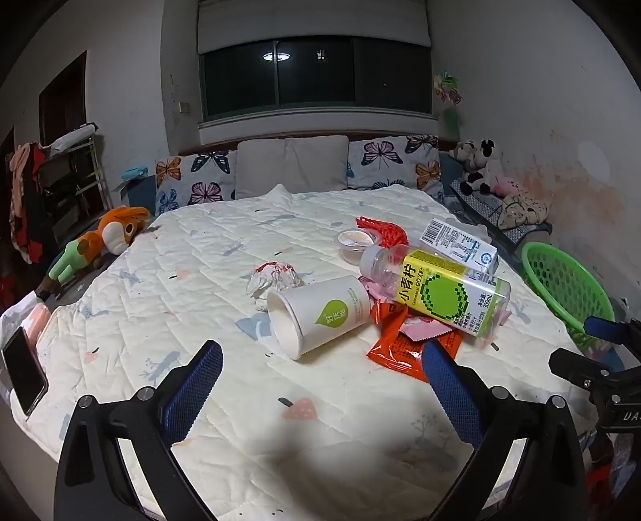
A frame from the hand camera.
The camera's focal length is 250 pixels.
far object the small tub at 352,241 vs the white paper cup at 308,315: small tub
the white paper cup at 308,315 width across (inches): 2
